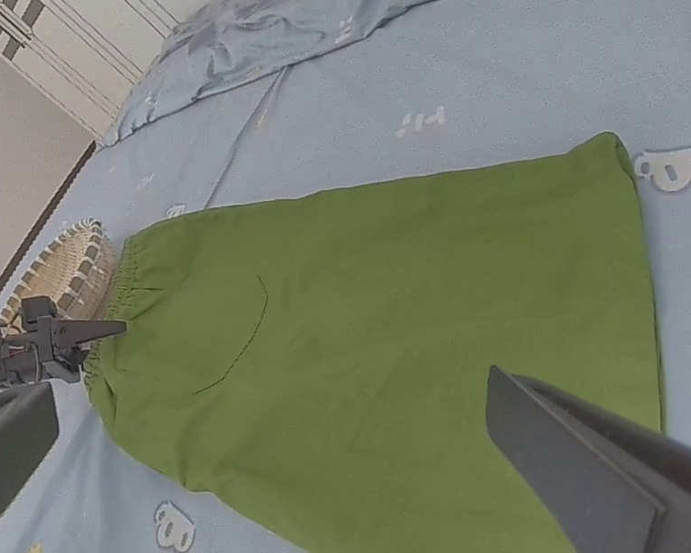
the spot at pixel 236,52 or the spot at pixel 644,136 farther away: the spot at pixel 236,52
the spot at pixel 348,178 or the spot at pixel 614,425 farther away: the spot at pixel 348,178
the spot at pixel 135,18 or the spot at pixel 83,414 farther away: the spot at pixel 135,18
camera depth of the spot at pixel 644,103: 11.3 in
range the spot at pixel 644,103 to the spot at pixel 236,52: 28.2 in
